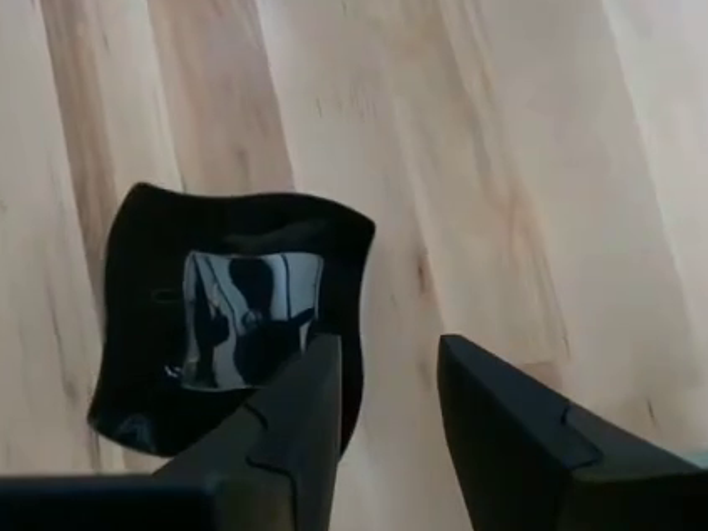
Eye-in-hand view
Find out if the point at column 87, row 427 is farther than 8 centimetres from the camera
yes

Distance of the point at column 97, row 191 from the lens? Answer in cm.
approximately 21.2 centimetres

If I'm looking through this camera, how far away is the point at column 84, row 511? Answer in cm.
approximately 3.5 centimetres

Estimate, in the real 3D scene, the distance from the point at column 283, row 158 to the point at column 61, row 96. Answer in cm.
approximately 9.5 centimetres

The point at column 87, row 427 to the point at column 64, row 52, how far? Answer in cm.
approximately 15.0 centimetres

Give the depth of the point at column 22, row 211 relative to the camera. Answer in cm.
approximately 21.3 centimetres

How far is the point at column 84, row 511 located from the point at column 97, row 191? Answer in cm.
approximately 20.1 centimetres

